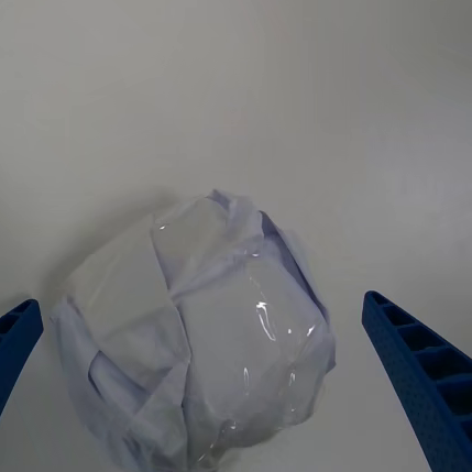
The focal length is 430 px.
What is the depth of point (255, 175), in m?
0.192
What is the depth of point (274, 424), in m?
0.102
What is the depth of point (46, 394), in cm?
14.2
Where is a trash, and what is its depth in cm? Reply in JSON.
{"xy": [197, 338], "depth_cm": 9.8}
